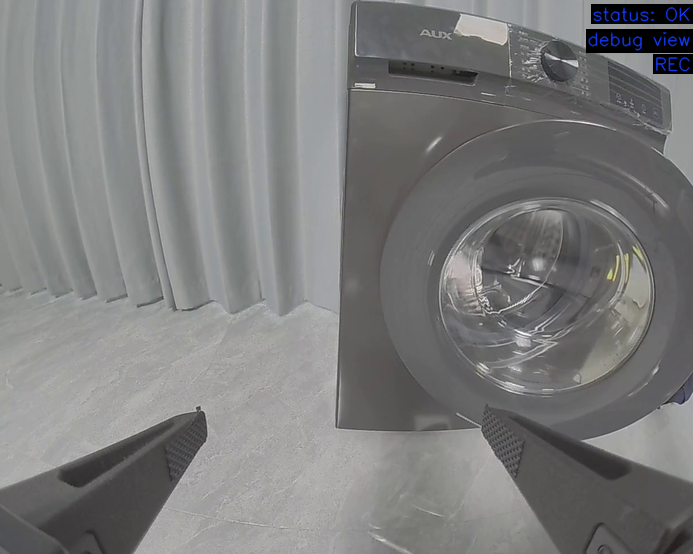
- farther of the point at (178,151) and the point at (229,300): point at (229,300)
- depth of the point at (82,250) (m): 0.992
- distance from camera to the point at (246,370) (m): 0.845
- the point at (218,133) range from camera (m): 0.811
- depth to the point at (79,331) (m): 0.895
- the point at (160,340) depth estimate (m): 0.917
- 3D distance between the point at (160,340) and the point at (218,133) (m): 0.723
